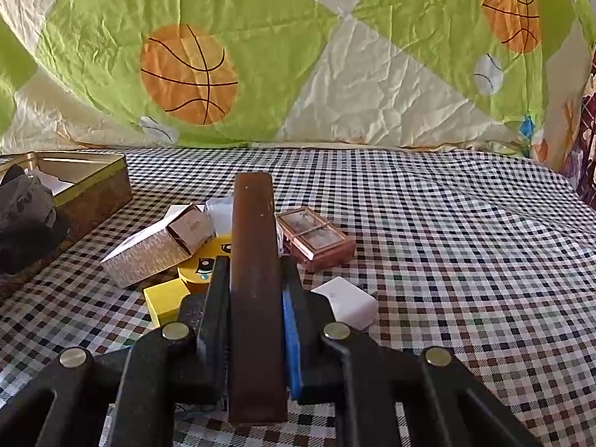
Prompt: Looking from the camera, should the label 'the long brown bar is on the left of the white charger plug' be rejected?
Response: No

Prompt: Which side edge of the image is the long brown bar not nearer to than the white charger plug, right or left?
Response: Right

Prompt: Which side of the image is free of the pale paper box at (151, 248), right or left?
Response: Right

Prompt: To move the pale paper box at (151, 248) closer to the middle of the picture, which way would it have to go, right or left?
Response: Right

